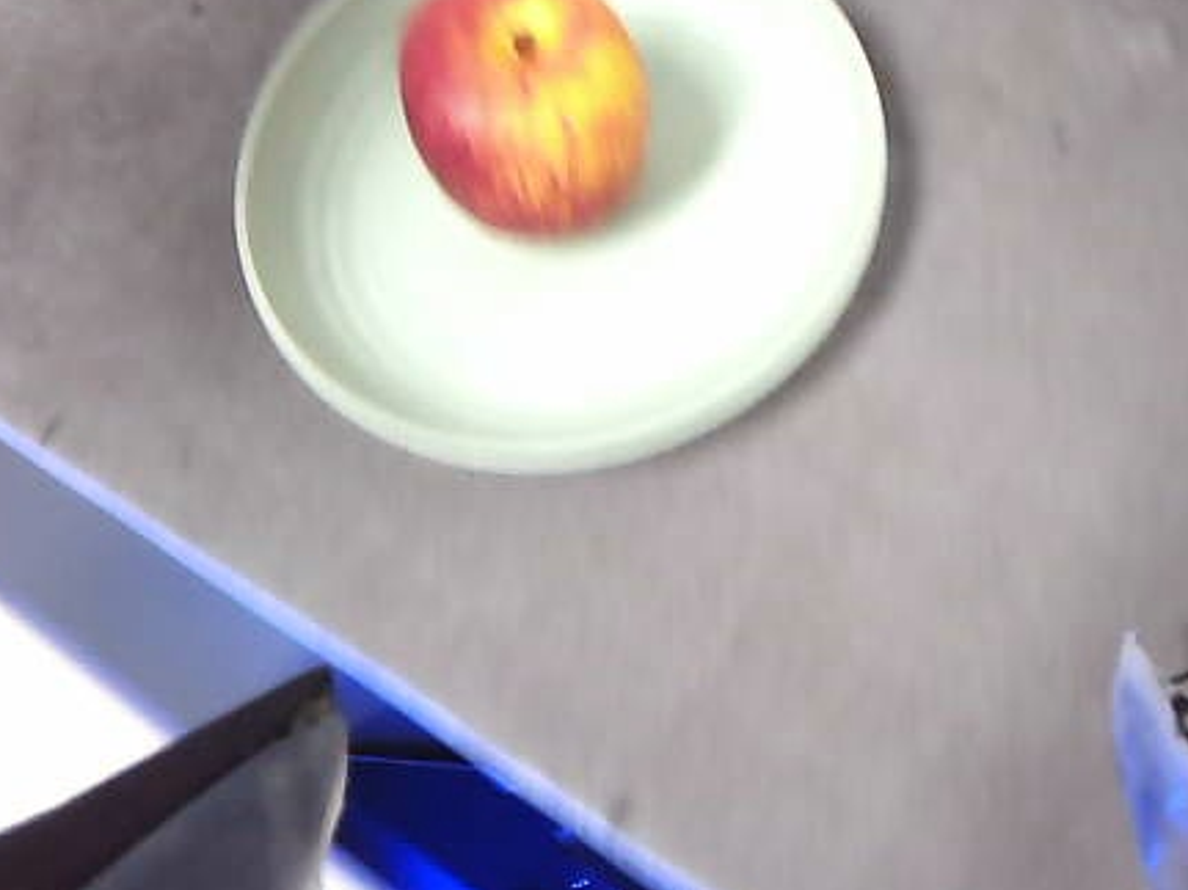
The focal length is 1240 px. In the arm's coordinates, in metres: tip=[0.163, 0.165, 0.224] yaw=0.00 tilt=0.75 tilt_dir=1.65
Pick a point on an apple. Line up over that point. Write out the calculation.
Apple: pixel (525, 84)
Going straight down, the gripper lands at: (786, 855)
Offset right in the image ≈ -0.067 m
Offset up in the image ≈ 0.193 m
Image right, in the arm's axes = (cos(yaw), sin(yaw)) = (cos(0.00), sin(0.00)) = (1.000, 0.000)
Image up, in the arm's axes = (-sin(yaw), cos(yaw)) = (0.000, 1.000)
Move = offset right × image right + offset up × image up = -0.067 × (1.000, 0.000) + 0.193 × (0.000, 1.000) = (-0.067, 0.193) m
Goal = tip + move = (0.163, 0.165) + (-0.067, 0.193) = (0.096, 0.358) m
Length of the move = √((-0.067)² + 0.193²) = 0.204 m
Lined up before moving (within 0.02 m)? 0.204 ≥ 0.02, so no
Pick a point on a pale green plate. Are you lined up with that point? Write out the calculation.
Pale green plate: pixel (486, 351)
Going straight down, the gripper lands at: (786, 855)
Offset right in the image ≈ -0.091 m
Offset up in the image ≈ 0.148 m
Image right, in the arm's axes = (cos(yaw), sin(yaw)) = (cos(0.00), sin(0.00)) = (1.000, 0.000)
Image up, in the arm's axes = (-sin(yaw), cos(yaw)) = (0.000, 1.000)
Move = offset right × image right + offset up × image up = -0.091 × (1.000, 0.000) + 0.148 × (0.000, 1.000) = (-0.091, 0.148) m
Goal = tip + move = (0.163, 0.165) + (-0.091, 0.148) = (0.072, 0.313) m
Length of the move = √((-0.091)² + 0.148²) = 0.174 m
Lined up (within 0.02 m)? 0.174 ≥ 0.02, so no
